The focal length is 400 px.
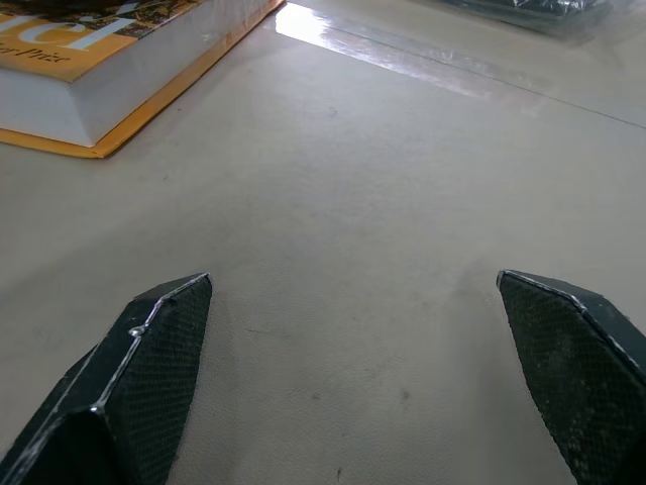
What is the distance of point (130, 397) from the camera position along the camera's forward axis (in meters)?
0.062

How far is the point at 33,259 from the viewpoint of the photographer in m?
0.105

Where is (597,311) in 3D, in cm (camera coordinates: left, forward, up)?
(-4.9, 7.0, -1.2)

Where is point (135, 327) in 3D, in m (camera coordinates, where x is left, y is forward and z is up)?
(0.031, 0.068, -0.014)

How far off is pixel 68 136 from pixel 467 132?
0.160 m

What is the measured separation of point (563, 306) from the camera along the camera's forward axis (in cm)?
7.4

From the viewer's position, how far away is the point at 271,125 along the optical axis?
16.3cm

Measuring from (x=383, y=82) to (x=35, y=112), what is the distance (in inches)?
6.24

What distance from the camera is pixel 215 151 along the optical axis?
14.4 centimetres

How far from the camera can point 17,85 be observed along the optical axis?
0.121 meters

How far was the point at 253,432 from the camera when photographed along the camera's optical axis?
84mm

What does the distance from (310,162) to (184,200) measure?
0.049 metres

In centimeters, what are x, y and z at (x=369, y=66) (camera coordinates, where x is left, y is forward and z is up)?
(-3.0, 22.3, 10.0)

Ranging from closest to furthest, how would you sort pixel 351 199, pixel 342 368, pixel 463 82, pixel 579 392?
pixel 579 392 → pixel 342 368 → pixel 351 199 → pixel 463 82

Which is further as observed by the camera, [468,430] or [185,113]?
[185,113]

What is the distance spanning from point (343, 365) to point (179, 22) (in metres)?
0.153

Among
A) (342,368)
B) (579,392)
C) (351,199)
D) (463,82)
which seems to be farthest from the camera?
(463,82)

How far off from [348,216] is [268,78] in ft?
0.350

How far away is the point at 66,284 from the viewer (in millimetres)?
100

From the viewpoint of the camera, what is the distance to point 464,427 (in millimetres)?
95

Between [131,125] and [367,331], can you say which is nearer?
[367,331]

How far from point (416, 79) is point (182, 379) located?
0.662 ft

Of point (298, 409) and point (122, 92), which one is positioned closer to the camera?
point (298, 409)
